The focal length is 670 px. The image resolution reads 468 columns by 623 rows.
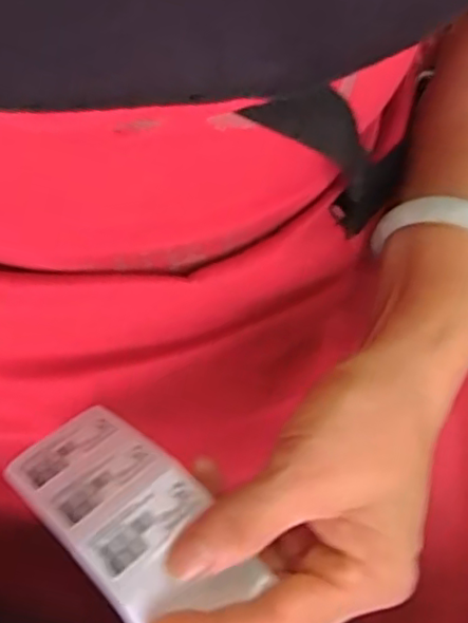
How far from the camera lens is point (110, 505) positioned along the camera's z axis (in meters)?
0.25

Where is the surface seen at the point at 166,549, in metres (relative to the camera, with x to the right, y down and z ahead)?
(-0.025, 0.086, 0.237)

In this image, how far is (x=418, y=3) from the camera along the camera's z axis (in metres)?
0.22

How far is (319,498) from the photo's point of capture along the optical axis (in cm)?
23.0

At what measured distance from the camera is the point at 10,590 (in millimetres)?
316

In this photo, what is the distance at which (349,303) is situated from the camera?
1.136 ft

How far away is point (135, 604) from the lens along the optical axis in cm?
22.7

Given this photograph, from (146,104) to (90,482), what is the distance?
0.15 m

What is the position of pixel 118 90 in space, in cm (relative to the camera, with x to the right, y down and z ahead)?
(-3.3, -6.2, 18.8)

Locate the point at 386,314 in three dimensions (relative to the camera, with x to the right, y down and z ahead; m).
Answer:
(0.062, 0.002, 0.288)

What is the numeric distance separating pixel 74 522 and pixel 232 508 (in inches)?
2.41

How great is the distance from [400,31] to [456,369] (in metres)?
0.12

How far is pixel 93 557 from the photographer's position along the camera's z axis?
235mm

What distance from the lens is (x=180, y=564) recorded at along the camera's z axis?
232 mm

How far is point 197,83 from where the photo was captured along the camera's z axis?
200 mm
